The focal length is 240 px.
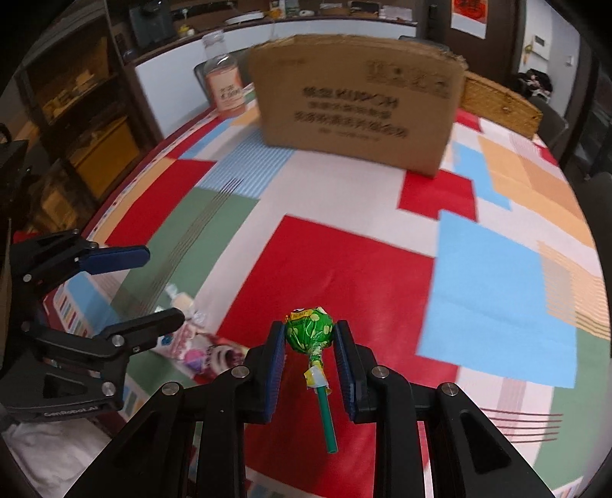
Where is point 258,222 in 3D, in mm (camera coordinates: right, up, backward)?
(-51, 41, -229)

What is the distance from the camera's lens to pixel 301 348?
10.5 centimetres

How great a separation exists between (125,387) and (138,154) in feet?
3.78

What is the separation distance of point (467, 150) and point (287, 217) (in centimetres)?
31.1

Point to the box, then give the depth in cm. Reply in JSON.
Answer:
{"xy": [357, 102], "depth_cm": 20.0}

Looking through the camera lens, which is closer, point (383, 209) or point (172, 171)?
point (383, 209)

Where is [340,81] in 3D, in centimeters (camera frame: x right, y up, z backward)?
(3.1, 18.4, -18.4)

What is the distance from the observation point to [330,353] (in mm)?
159

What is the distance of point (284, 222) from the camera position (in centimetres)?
22.6

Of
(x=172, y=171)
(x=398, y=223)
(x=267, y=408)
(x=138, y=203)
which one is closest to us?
(x=267, y=408)

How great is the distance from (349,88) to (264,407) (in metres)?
0.26

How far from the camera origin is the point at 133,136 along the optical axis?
763 millimetres

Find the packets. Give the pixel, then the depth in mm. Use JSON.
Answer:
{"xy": [207, 351], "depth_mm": 155}

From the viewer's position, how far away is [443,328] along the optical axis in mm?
159

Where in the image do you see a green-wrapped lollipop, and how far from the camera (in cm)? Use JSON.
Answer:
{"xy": [309, 331], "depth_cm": 10.3}

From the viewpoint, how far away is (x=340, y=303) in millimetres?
179

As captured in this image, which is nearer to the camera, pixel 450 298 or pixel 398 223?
pixel 450 298

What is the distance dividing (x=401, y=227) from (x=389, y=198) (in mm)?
40

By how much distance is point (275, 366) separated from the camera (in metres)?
0.08

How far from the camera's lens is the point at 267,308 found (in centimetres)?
18.2
